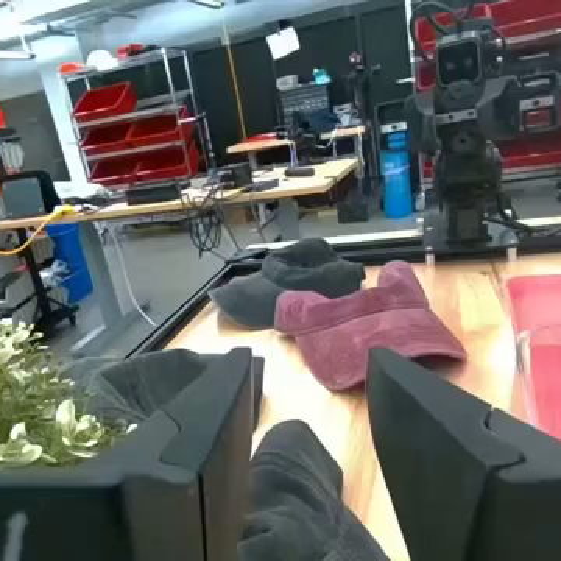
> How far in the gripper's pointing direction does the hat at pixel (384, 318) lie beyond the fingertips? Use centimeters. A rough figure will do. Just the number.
34
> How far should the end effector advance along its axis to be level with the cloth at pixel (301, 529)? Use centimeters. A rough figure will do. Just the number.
11
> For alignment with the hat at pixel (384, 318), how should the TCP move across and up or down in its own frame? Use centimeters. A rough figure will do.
10 right and 13 down
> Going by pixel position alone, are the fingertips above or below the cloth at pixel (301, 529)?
above
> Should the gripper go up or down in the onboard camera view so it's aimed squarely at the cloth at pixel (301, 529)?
down
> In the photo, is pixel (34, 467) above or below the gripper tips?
below
